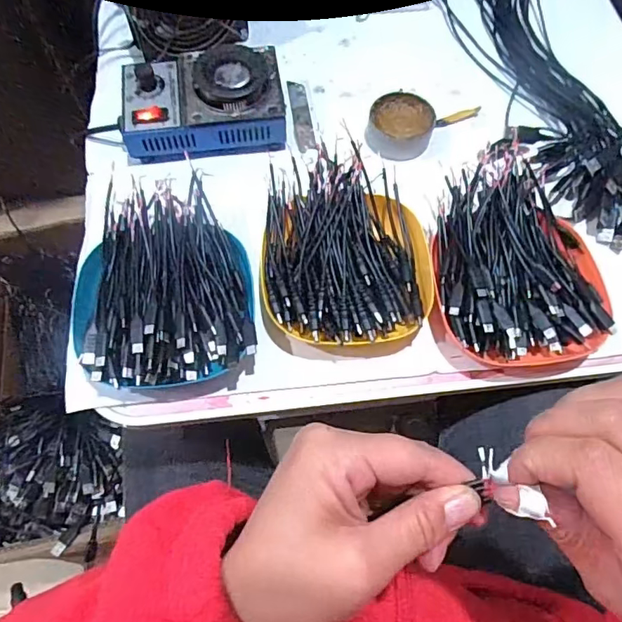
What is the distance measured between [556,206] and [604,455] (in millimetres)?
369

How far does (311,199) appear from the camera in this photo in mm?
440

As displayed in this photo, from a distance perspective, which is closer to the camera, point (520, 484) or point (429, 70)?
point (520, 484)

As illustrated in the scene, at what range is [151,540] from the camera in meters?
0.233

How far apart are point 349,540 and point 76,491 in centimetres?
57.6

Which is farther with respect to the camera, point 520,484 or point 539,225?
point 539,225

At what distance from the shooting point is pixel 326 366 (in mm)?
415

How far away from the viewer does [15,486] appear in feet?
2.077

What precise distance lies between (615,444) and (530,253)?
260 mm

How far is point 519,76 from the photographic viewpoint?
551 mm

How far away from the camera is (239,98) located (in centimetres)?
48.0

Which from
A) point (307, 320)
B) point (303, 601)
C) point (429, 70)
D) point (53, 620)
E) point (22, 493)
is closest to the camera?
point (303, 601)

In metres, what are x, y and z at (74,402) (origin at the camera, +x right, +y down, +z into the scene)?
(-0.184, 0.071, 0.402)

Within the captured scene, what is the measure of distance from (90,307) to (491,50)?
19.65 inches

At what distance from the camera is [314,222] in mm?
428

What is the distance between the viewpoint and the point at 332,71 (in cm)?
55.7

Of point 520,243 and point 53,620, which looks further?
point 520,243

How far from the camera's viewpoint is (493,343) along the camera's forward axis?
408mm

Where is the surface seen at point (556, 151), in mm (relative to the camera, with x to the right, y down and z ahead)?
(238, -154, 499)

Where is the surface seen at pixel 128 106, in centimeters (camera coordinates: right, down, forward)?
(-16.8, -18.9, 47.6)

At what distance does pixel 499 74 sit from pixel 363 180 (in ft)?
0.786

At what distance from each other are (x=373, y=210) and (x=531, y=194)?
0.446 feet

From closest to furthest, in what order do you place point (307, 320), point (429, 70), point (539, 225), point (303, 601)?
point (303, 601) → point (307, 320) → point (539, 225) → point (429, 70)
